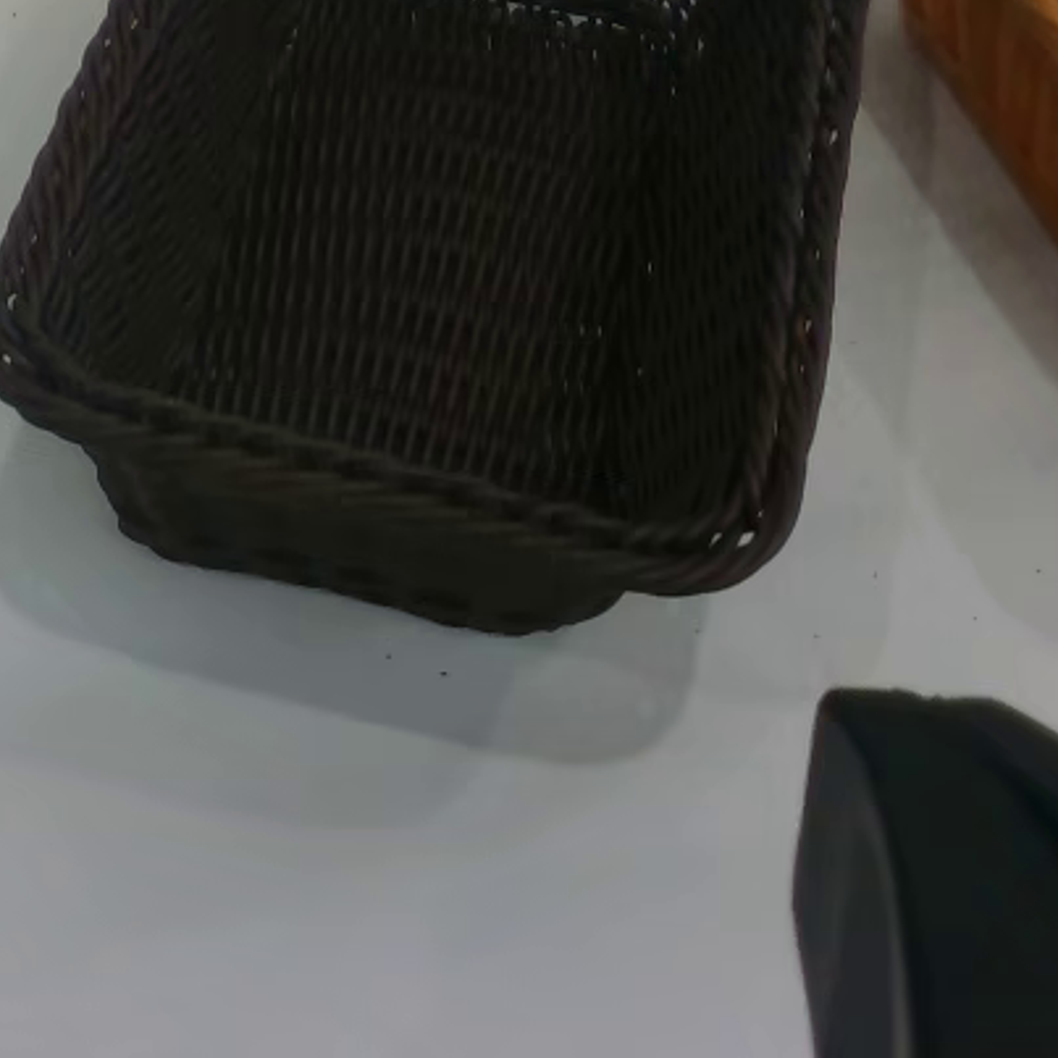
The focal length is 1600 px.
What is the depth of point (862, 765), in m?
0.111
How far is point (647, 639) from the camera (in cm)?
46.0
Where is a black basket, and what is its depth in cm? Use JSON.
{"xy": [468, 216], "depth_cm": 53.3}
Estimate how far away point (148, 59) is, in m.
0.444
